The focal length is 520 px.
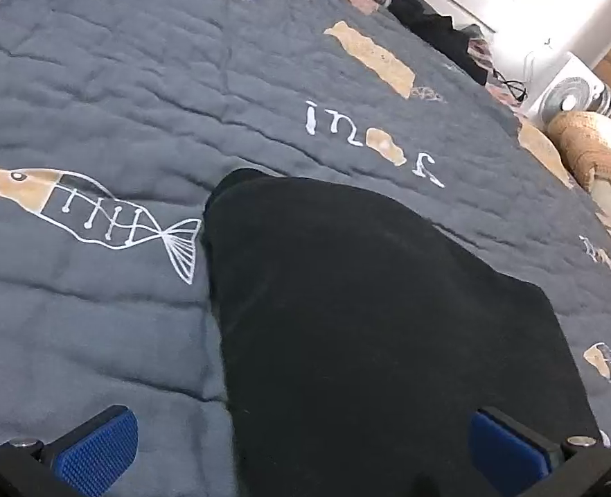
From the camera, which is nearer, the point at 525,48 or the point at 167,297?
the point at 167,297

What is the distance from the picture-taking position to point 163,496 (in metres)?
0.188

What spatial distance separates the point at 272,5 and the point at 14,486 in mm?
882

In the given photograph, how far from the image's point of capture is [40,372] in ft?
0.633

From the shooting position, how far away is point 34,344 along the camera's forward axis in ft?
0.657

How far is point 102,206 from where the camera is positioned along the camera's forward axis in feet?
0.920

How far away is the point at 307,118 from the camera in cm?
52.1

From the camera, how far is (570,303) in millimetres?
584

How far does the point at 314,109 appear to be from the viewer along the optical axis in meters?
0.546

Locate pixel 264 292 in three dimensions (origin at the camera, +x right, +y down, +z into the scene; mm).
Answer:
(-20, 22, 255)

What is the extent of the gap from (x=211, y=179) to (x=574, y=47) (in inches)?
87.73

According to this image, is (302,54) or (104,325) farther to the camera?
(302,54)

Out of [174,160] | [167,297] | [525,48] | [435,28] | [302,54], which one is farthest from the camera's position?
[525,48]

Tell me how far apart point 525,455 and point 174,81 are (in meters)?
0.417

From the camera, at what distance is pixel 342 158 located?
1.648 feet

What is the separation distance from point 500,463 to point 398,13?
1541 mm

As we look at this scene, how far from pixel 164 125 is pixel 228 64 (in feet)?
0.609

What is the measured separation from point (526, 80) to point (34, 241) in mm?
2150

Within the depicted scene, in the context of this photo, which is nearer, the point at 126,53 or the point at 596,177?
the point at 126,53

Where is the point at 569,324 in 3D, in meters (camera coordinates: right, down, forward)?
(0.305, 0.083, 0.539)

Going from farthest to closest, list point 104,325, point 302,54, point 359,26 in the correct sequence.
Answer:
1. point 359,26
2. point 302,54
3. point 104,325

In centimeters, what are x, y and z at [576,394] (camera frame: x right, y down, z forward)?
(16.7, 8.7, 27.9)

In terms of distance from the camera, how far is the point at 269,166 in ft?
1.360
